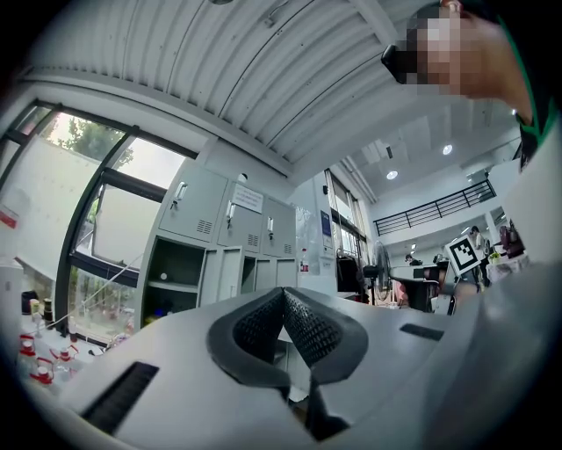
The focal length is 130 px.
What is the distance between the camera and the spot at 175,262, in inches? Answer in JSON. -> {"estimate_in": 30.2}
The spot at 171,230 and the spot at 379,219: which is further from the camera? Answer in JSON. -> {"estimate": "spot at 379,219"}
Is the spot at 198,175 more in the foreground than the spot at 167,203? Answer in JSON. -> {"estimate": false}
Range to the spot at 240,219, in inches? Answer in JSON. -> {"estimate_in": 30.9}
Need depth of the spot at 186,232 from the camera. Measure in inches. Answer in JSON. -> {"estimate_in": 22.3}
